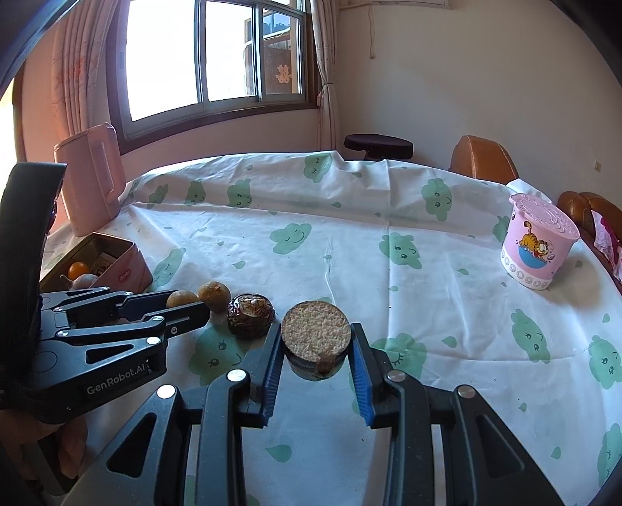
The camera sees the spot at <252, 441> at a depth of 10.8 cm.
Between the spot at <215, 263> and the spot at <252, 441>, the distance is 17.8 cm.
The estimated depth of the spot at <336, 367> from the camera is 10.1 cm.
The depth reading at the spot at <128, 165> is 84.2 cm.
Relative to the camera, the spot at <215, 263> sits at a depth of 23.5 cm.
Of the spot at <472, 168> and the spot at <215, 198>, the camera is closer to the spot at <215, 198>.
